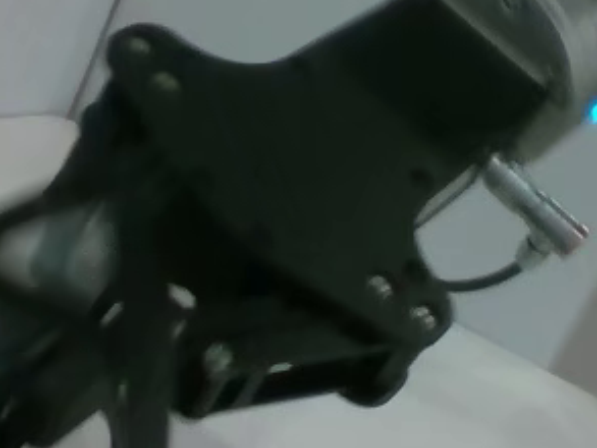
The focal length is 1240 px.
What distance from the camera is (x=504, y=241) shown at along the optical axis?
83.2 centimetres

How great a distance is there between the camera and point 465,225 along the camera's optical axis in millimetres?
838

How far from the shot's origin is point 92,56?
900 millimetres

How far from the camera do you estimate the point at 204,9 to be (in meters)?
0.874

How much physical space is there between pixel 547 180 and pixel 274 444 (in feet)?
1.148

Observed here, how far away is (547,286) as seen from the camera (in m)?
0.828

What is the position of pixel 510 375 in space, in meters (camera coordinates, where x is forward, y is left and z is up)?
(0.790, -0.135, -0.097)

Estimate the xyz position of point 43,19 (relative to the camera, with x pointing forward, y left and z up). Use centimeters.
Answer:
(80.9, 16.5, 13.3)

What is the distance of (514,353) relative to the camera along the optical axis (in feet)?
2.767

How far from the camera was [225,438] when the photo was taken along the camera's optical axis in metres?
0.527

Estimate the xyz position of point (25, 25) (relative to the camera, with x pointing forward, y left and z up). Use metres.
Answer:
(0.789, 0.173, 0.126)

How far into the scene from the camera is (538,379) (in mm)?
812

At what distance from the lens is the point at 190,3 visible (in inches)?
34.53
